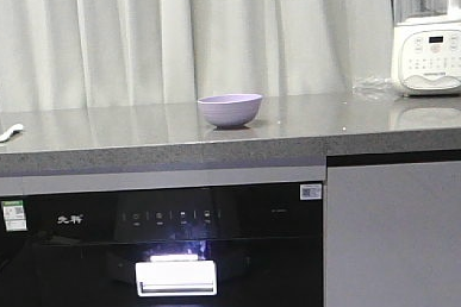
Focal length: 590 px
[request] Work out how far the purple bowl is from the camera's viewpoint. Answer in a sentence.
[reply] I'd say 115.1 cm.
